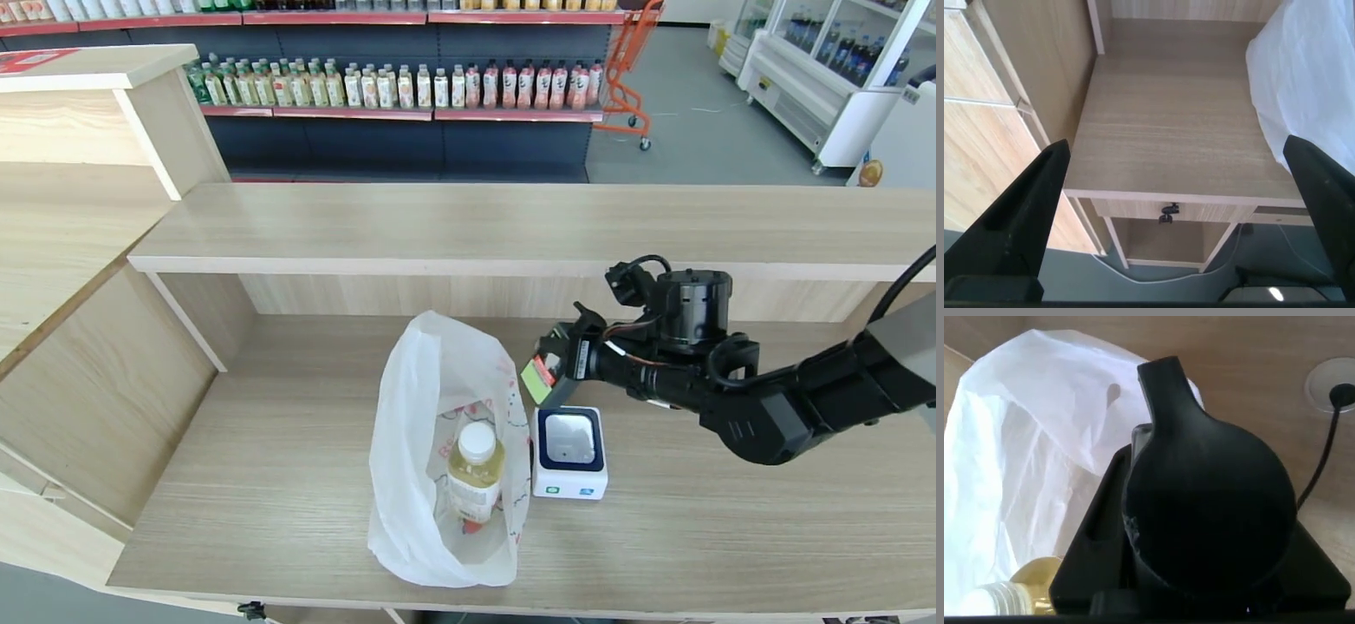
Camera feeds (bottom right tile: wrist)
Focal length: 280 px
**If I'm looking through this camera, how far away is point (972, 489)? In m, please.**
Roughly 0.211 m.

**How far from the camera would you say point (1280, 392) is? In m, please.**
Its depth is about 0.284 m.

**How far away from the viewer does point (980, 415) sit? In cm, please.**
The depth is 19.4 cm.

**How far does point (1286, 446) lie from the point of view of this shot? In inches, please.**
Roughly 10.5 in.

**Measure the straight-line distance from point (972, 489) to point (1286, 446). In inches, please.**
Close to 10.8 in.

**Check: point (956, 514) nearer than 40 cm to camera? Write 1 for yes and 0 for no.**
1

